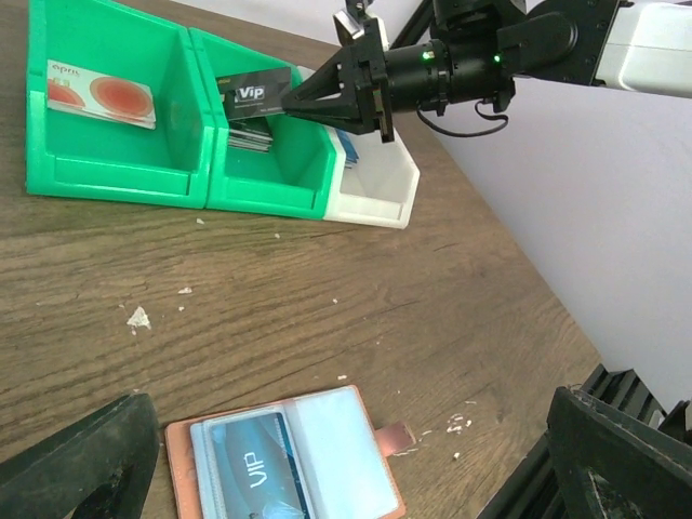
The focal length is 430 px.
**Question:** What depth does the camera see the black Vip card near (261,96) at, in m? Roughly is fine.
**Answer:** 0.42 m.

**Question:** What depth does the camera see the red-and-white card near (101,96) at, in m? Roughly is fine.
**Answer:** 0.38 m.

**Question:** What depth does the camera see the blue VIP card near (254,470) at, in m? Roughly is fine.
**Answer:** 0.27 m.

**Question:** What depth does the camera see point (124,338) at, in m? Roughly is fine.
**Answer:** 0.28 m.

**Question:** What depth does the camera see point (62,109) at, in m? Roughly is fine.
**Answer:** 0.36 m.

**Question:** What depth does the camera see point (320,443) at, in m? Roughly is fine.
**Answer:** 0.31 m.

